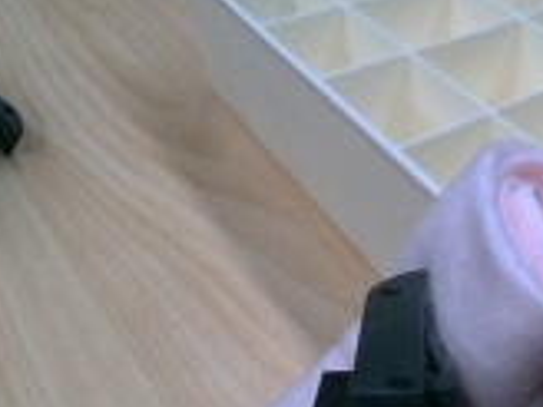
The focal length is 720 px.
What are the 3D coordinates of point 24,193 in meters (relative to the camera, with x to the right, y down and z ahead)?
(-0.105, -0.003, 0.351)

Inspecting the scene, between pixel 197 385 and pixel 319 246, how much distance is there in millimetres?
78

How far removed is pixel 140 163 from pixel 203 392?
140 mm

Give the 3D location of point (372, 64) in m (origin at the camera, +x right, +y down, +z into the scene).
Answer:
(0.044, -0.059, 0.312)

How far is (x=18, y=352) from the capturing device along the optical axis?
0.278 metres

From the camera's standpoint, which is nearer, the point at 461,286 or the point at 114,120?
the point at 461,286

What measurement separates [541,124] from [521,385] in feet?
0.750

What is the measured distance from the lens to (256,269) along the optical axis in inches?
11.59

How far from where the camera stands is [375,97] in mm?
321

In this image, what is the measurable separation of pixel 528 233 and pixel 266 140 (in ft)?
0.854

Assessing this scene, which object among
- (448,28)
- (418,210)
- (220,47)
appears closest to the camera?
(418,210)

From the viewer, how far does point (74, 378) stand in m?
0.264

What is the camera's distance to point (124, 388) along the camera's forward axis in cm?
25.8

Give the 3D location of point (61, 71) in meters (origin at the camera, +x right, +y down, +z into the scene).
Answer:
(-0.110, -0.070, 0.436)

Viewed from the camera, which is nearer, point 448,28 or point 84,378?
point 84,378

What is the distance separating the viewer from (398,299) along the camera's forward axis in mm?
91

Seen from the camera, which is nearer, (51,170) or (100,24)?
(51,170)

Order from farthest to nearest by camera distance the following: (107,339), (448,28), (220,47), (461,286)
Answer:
1. (448,28)
2. (220,47)
3. (107,339)
4. (461,286)

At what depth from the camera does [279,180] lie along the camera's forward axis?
0.337m

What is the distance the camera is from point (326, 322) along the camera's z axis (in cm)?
26.8

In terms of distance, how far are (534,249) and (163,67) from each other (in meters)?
0.361

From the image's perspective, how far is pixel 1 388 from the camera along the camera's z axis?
0.871 feet

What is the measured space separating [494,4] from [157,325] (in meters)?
0.218
